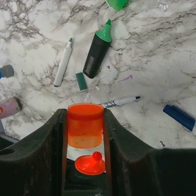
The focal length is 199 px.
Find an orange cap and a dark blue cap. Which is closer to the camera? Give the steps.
Orange cap: at (85, 128), depth ≈ 14.0 cm
Dark blue cap: at (179, 117), depth ≈ 24.4 cm
Compare the depths: 14.0 < 24.4
Closer to the camera: orange cap
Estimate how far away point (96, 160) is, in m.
0.155
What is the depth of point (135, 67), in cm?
27.4
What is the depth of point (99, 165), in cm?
15.5
